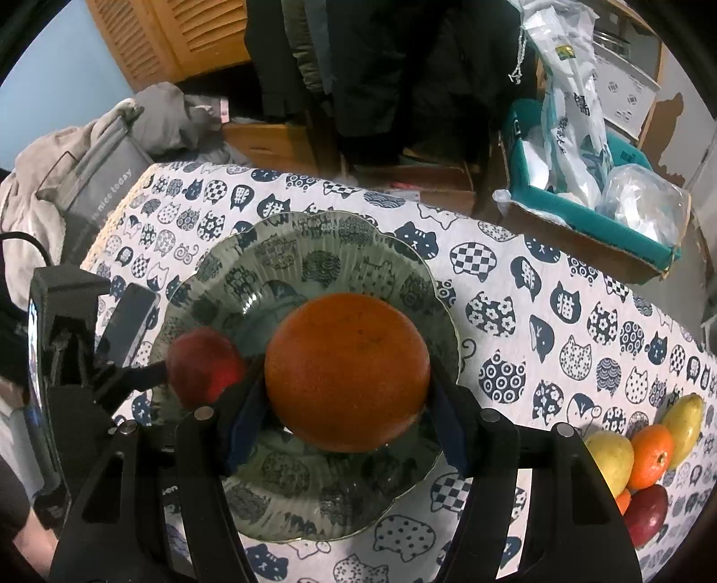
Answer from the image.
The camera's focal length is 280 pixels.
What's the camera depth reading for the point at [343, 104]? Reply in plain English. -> 36.2 cm or so.
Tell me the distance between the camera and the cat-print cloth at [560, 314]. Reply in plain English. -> That's 18.3 cm.
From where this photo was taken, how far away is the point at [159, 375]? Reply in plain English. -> Somewhere near 17.7 cm.
